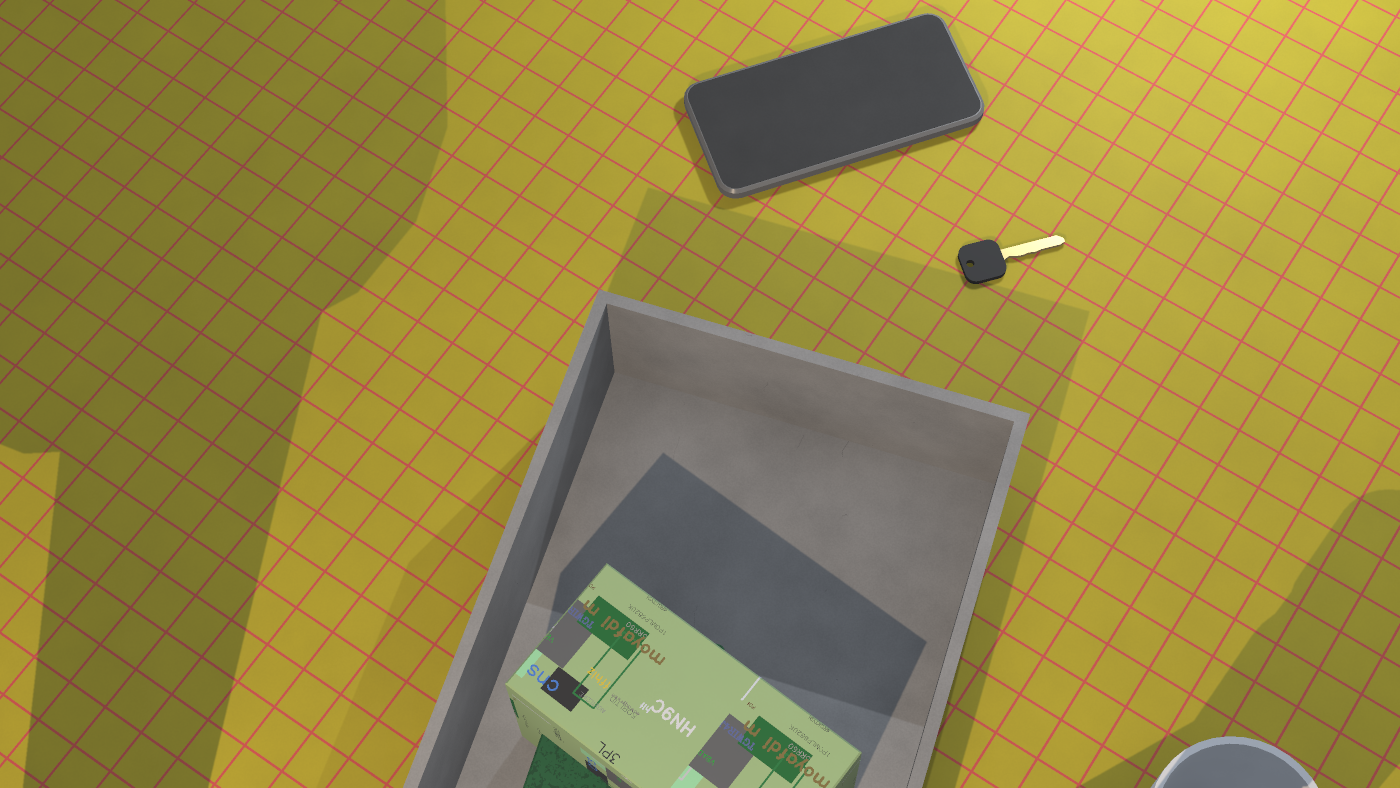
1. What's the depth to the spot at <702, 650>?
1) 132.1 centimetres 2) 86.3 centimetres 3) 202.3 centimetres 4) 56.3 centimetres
2
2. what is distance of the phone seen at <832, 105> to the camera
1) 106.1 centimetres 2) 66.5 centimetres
1
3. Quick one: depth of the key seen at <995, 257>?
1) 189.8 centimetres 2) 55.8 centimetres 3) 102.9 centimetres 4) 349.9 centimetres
3
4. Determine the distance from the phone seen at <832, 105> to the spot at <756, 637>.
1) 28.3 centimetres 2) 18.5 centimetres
1
